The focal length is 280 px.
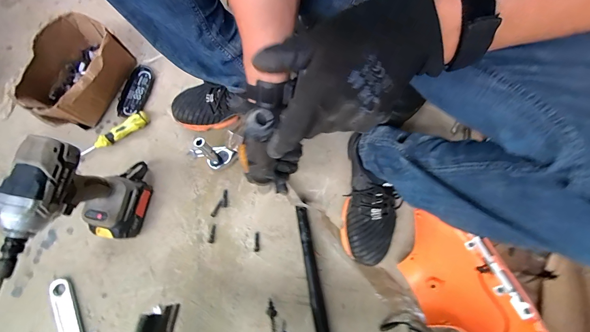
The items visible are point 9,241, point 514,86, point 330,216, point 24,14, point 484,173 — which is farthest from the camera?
point 24,14

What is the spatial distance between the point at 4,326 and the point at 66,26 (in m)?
0.62

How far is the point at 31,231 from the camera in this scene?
35.4 centimetres

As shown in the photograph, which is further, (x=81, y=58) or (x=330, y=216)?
(x=81, y=58)

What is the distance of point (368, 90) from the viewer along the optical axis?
202mm

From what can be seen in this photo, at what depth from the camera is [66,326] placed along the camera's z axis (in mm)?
522

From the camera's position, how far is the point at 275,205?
0.59 m

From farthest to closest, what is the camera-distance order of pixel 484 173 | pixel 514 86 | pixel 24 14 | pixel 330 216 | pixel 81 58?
1. pixel 24 14
2. pixel 81 58
3. pixel 330 216
4. pixel 484 173
5. pixel 514 86

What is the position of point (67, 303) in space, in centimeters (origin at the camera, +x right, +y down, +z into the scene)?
(-43.3, 26.2, 53.3)

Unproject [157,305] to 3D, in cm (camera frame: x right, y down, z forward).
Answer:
(-26.3, 26.8, 53.6)

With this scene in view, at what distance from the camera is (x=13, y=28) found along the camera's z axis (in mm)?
703

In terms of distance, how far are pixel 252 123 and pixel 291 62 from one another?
6.0 centimetres

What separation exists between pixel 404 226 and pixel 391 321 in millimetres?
180

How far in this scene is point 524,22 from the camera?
193mm

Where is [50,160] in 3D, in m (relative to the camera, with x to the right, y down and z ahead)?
(-0.311, -0.006, 0.357)

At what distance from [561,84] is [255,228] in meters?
0.50

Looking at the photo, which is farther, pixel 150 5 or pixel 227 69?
pixel 227 69

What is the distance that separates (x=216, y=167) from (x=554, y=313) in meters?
0.65

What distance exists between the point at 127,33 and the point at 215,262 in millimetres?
580

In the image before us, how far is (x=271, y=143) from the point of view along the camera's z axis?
24.2 cm

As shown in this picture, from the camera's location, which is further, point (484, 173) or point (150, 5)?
point (150, 5)

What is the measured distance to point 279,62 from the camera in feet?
0.78

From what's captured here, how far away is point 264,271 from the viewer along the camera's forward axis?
1.829ft
